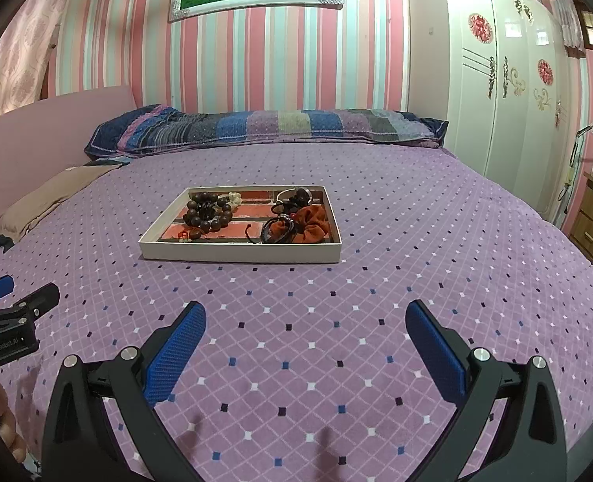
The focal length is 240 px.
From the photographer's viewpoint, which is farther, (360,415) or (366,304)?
(366,304)

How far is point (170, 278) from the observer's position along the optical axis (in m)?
0.32

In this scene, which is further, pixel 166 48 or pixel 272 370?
pixel 166 48

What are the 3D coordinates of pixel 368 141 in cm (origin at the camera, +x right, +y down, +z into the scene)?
(37.3, -52.1, 116.0)

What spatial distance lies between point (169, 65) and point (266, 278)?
6.666 feet

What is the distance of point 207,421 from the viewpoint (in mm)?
162

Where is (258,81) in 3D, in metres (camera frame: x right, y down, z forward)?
(-0.290, -1.175, 1.505)

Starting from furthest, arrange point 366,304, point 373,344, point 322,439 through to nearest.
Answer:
point 366,304 → point 373,344 → point 322,439

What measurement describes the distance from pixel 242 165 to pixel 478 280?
2.456 ft

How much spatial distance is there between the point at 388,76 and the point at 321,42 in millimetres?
570

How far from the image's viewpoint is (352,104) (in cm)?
160.1

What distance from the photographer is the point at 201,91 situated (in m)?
1.52

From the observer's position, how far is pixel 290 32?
50.58 inches

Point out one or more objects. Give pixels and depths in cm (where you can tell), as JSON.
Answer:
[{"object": "striped pillow", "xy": [264, 128], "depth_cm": 112.6}, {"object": "wardrobe", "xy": [512, 103]}]

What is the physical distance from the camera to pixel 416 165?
2.745ft

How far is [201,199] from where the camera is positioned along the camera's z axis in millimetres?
453

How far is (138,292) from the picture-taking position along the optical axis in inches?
11.56

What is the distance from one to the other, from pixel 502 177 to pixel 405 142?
0.89 meters
